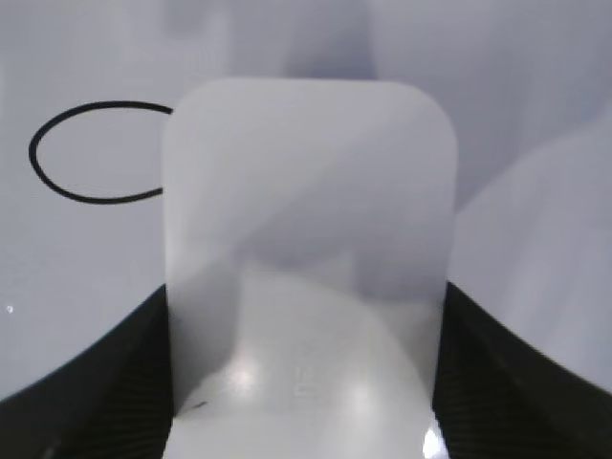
what depth is the eraser @ (306, 259) at
Reply in plain English. -> It's 4.0 in away.
Not the pixel distance, the real one: how far is the surface at (566, 151) from the eraser @ (306, 259)? Reply in plain English. -> About 4.0 in.
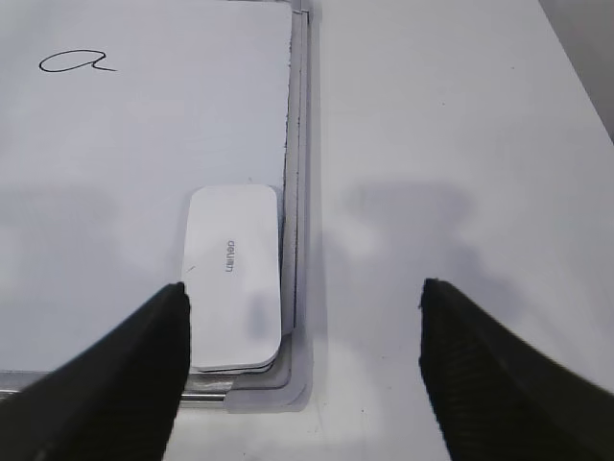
what depth is the surface at (306, 350) at
Reply in plain English. -> It's 11.5 in away.
Not the pixel distance, the real one: how far is the eraser @ (235, 276) from the surface at (184, 193)? Reply in plain English. -> About 4.5 in.
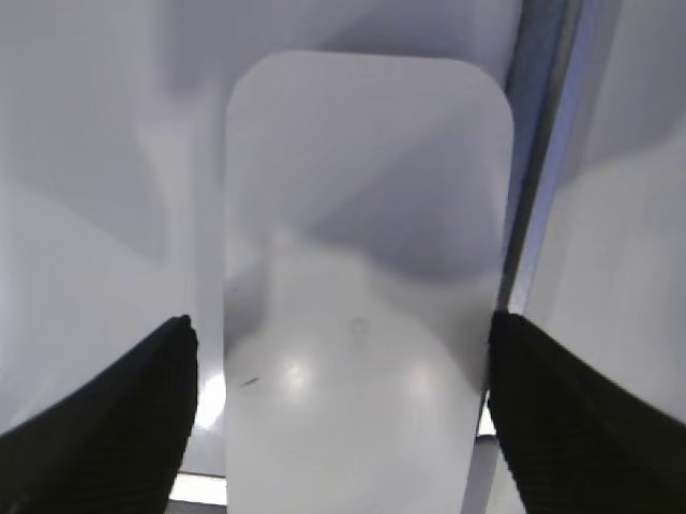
what depth is the surface at (128, 399) at
Reply in plain English. -> It's 3.3 in away.
Not the pixel distance, the real one: how far is the surface at (86, 163) from the eraser @ (364, 214)? Reply in plain English. -> About 3.3 in.
